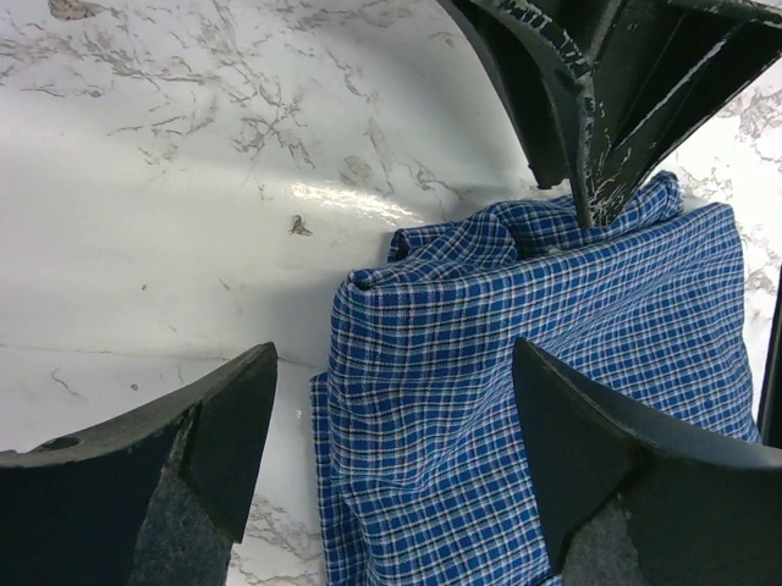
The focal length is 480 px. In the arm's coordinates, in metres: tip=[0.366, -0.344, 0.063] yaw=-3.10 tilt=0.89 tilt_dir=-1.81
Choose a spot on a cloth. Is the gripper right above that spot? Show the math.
Cloth: pixel (633, 299)
Where the gripper would land: (388, 352)
Gap right in the picture ≈ 0.118 m
Gap up in the picture ≈ 0.013 m
Picture right, in the arm's axes = (cos(yaw), sin(yaw)) = (cos(-3.10), sin(-3.10)) = (-0.999, -0.042)
Picture up, in the arm's axes = (-sin(yaw), cos(yaw)) = (0.042, -0.999)
Move = gap right · picture right + gap up · picture up = 0.118 · (-0.999, -0.042) + 0.013 · (0.042, -0.999) = (-0.117, -0.018) m
Goal = tip + move = (0.366, -0.344) + (-0.117, -0.018) = (0.249, -0.362) m
Distance to move = √((-0.117)² + (-0.018)²) = 0.118 m
Lined up (within 0.02 m)? 0.118 ≥ 0.02, so no
